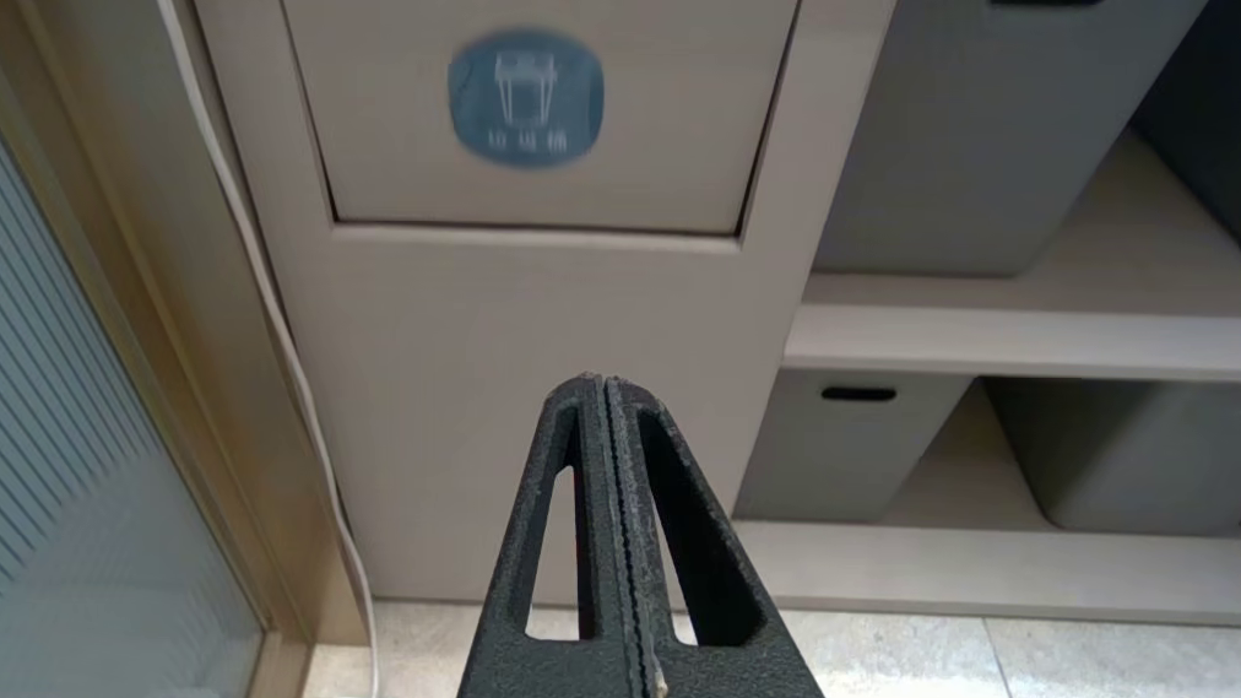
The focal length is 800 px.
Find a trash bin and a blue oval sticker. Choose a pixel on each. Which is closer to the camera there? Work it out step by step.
Trash bin: at (1155, 459), depth: about 88.5 cm
Blue oval sticker: at (524, 81), depth: about 48.8 cm
Compare the depths: 48.8 < 88.5
Answer: blue oval sticker
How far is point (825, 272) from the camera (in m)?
0.70
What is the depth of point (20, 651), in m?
0.48
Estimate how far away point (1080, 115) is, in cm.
58.1
